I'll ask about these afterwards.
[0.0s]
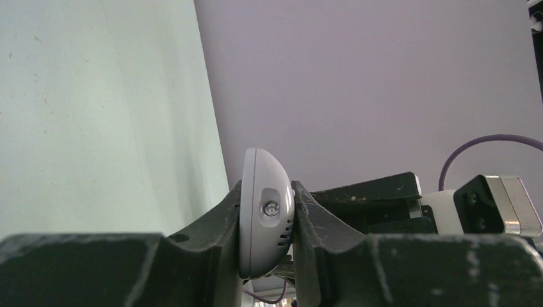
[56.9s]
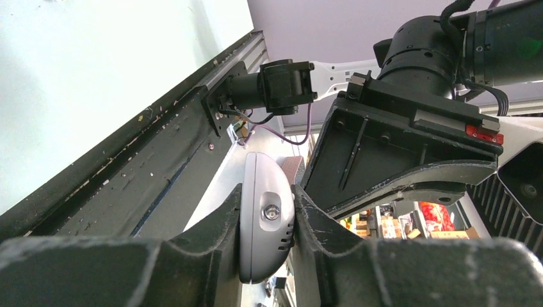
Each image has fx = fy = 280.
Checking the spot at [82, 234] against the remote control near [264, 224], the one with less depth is the remote control near [264, 224].
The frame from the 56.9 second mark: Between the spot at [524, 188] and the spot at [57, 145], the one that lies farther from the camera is the spot at [57, 145].
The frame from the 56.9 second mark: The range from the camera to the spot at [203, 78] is 17.2 inches.
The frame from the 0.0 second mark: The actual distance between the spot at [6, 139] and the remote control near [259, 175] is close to 8.5 inches.
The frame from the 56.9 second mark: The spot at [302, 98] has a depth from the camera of 17.5 inches.
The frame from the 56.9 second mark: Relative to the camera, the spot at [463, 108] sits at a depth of 6.3 inches.
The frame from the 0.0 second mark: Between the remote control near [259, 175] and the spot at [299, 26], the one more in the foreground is the remote control near [259, 175].
